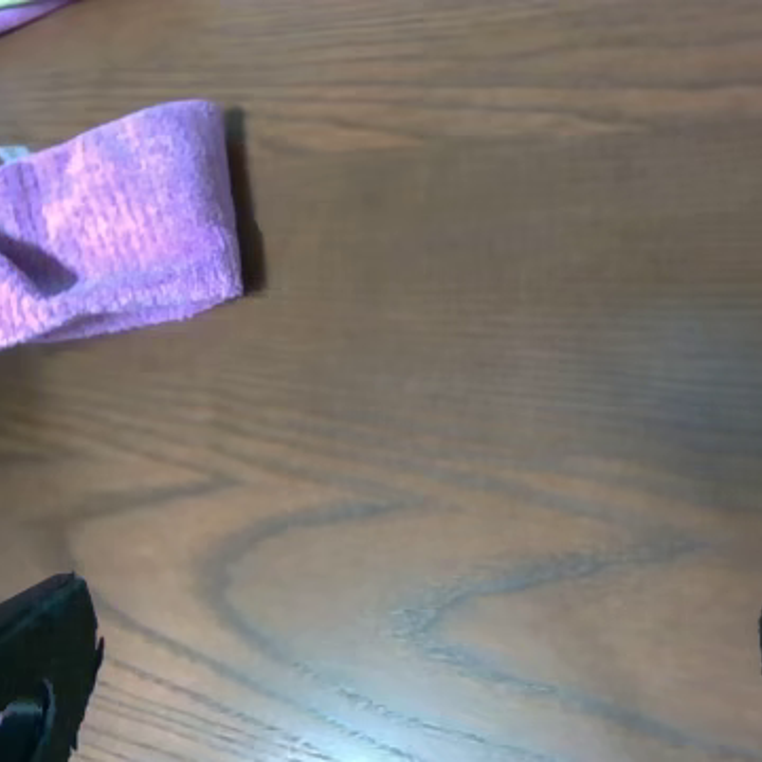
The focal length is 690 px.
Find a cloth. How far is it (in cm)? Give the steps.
Pixel: (96, 246)
Opposite edges: (66, 143), (100, 333)
Size in the image = √((100 − 66)² + (333 − 143)²) = 193 px
Actual size ≈ 10.5 cm
Distance from the camera = focal length × actual size / size in the image = 690 × 10.5 / 193 = 37.5 cm
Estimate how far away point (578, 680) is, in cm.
23.8
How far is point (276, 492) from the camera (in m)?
0.304
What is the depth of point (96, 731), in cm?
29.2
